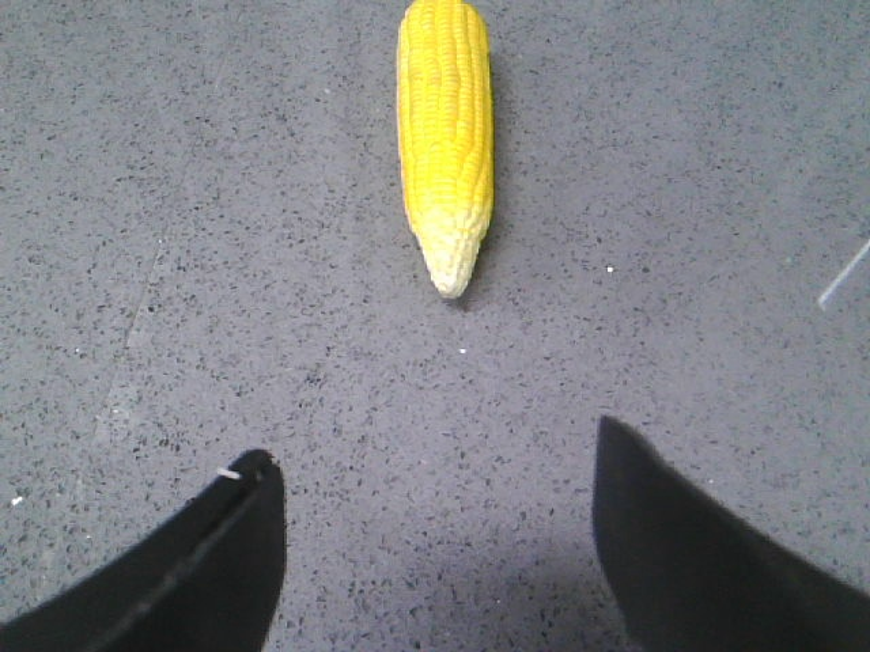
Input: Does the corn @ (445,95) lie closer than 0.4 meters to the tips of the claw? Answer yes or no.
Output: Yes.
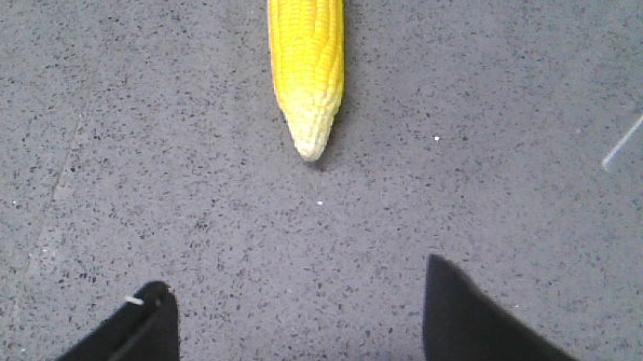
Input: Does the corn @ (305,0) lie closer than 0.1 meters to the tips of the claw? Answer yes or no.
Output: No.
